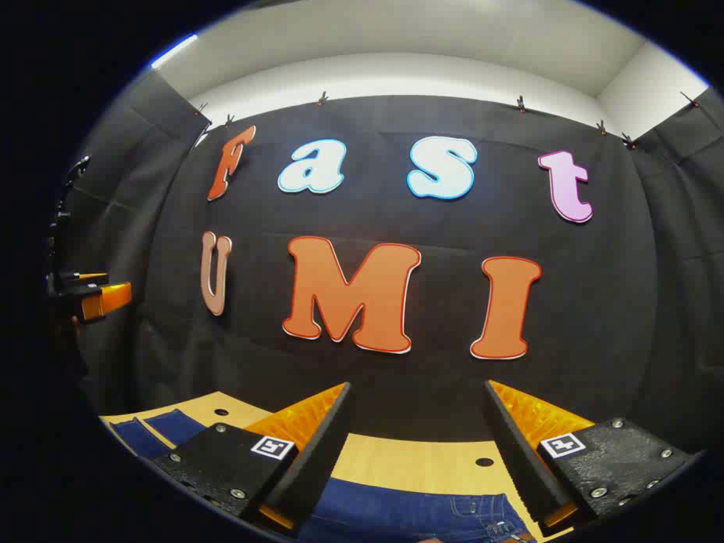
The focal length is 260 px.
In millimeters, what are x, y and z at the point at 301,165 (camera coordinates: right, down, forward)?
(-201, -365, 693)

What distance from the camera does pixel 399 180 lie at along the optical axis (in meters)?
0.609

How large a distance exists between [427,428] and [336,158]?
94.2cm

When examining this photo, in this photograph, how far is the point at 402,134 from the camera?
0.615 metres

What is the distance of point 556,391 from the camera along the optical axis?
1.584 feet

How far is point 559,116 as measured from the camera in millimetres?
483

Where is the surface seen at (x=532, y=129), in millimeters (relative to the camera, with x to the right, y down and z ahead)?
(489, -510, 514)

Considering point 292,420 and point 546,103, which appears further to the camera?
point 546,103

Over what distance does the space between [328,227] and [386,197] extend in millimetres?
175

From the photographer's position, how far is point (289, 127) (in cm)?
71.4

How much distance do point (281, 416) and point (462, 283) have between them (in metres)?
0.544

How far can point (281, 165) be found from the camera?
712 millimetres

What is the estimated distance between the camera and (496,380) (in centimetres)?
53.6

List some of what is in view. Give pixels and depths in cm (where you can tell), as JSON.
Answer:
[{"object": "table", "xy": [420, 460], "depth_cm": 49.0}, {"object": "jeans", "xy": [412, 516]}]

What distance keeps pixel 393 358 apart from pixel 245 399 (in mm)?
634

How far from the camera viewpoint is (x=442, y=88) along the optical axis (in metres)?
0.611

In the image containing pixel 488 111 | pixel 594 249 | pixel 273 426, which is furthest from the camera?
pixel 488 111

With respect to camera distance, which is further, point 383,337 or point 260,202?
point 260,202
